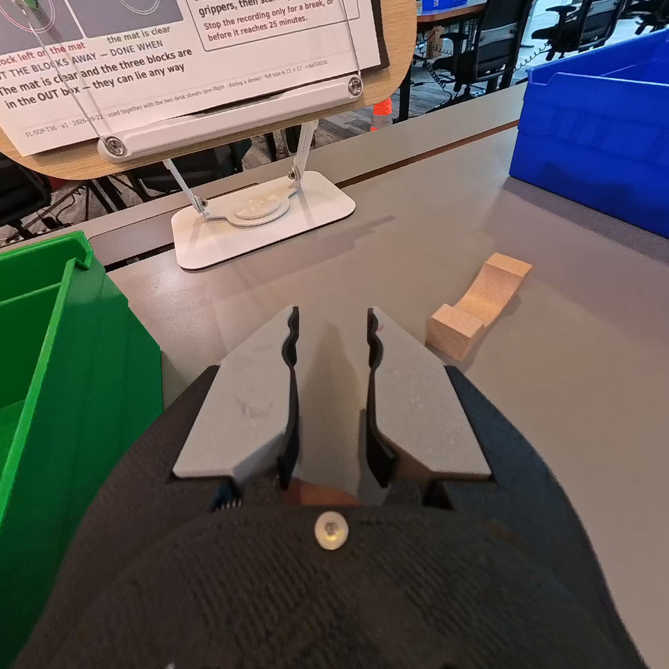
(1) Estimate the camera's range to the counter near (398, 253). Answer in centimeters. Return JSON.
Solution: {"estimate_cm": 28.8}
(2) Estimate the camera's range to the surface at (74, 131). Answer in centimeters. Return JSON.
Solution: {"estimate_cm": 19.5}
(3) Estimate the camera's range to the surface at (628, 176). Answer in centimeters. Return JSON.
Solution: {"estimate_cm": 25.5}
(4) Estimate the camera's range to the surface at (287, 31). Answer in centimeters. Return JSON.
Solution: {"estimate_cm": 21.3}
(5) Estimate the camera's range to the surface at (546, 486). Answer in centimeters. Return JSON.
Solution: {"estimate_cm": 6.0}
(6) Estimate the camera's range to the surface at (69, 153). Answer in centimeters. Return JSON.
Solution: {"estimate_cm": 20.4}
